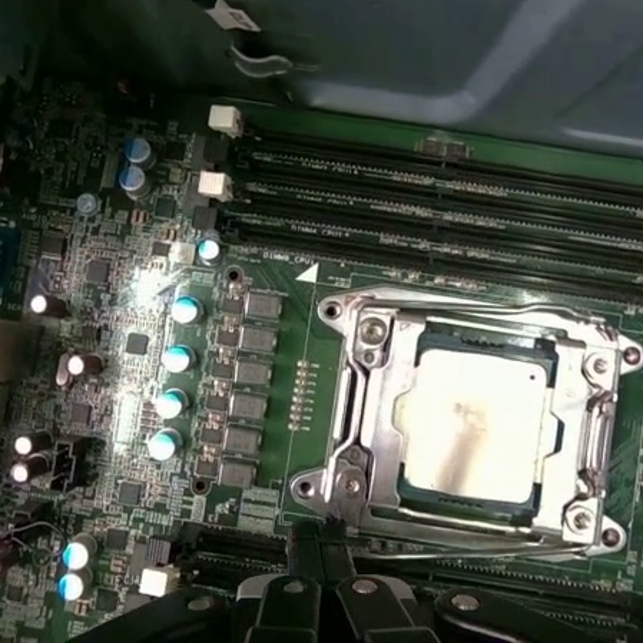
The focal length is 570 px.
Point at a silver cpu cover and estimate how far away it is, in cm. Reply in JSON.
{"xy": [470, 443], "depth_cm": 16.8}
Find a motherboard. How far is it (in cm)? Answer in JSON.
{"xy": [222, 267], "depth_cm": 18.0}
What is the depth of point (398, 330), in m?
0.17
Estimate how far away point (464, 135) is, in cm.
18.1
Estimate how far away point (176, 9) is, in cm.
14.0
